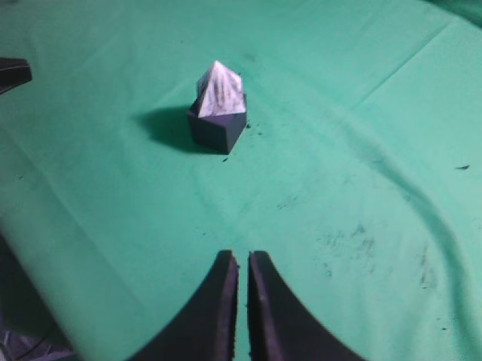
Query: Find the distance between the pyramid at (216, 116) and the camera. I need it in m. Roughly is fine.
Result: 0.46 m.
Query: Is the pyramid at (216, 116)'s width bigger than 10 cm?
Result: No.
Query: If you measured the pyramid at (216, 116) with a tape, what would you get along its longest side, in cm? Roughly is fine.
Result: 11 cm.
